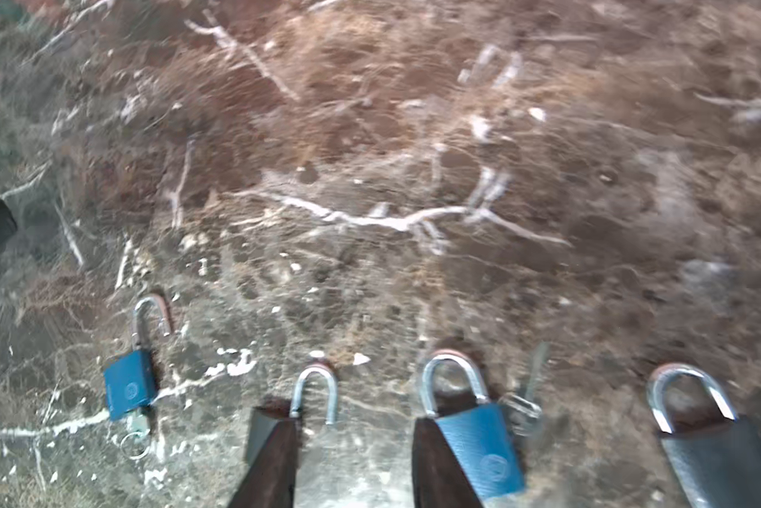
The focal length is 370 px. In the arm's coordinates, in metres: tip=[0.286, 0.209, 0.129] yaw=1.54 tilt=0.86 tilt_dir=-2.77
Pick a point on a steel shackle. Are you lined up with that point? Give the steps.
Steel shackle: at (668, 371)
Going straight down, the gripper lands at: (438, 391)
Gap right in the picture: about 0.099 m
Gap up in the picture: about 0.011 m
Picture right, in the arm's axes = (cos(yaw), sin(yaw)) = (cos(1.54), sin(1.54)) = (0.031, 1.000)
Picture up, in the arm's axes = (-sin(yaw), cos(yaw)) = (-1.000, 0.031)
Move = gap right * picture right + gap up * picture up = 0.099 * (0.031, 1.000) + 0.011 * (-1.000, 0.031) = (-0.008, 0.099) m
Target = tip + move = (0.286, 0.209) + (-0.008, 0.099) = (0.278, 0.308) m
Distance to move = sqrt((-0.008)^2 + 0.099^2) = 0.099 m
Lined up (within 0.02 m)? 0.099 >= 0.02, so no
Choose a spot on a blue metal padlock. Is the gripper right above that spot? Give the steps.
Blue metal padlock: at (475, 429)
Going straight down, the gripper lands at: (438, 391)
Gap right in the picture: about 0.018 m
Gap up in the picture: about -0.013 m
Picture right, in the arm's axes = (cos(yaw), sin(yaw)) = (cos(1.54), sin(1.54)) = (0.031, 1.000)
Picture up, in the arm's axes = (-sin(yaw), cos(yaw)) = (-1.000, 0.031)
Move = gap right * picture right + gap up * picture up = 0.018 * (0.031, 1.000) + (-0.013) * (-1.000, 0.031) = (0.014, 0.018) m
Target = tip + move = (0.286, 0.209) + (0.014, 0.018) = (0.300, 0.227) m
Distance to move = sqrt(0.014^2 + 0.018^2) = 0.023 m
Lined up (within 0.02 m)? 0.023 >= 0.02, so no
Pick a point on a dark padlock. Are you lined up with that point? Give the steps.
Dark padlock: at (735, 487)
Going straight down, the gripper lands at: (438, 391)
Gap right in the picture: about 0.111 m
Gap up in the picture: about -0.027 m
Picture right, in the arm's axes = (cos(yaw), sin(yaw)) = (cos(1.54), sin(1.54)) = (0.031, 1.000)
Picture up, in the arm's axes = (-sin(yaw), cos(yaw)) = (-1.000, 0.031)
Move = gap right * picture right + gap up * picture up = 0.111 * (0.031, 1.000) + (-0.027) * (-1.000, 0.031) = (0.030, 0.110) m
Target = tip + move = (0.286, 0.209) + (0.030, 0.110) = (0.316, 0.319) m
Distance to move = sqrt(0.030^2 + 0.110^2) = 0.114 m
Lined up (within 0.02 m)? 0.114 >= 0.02, so no
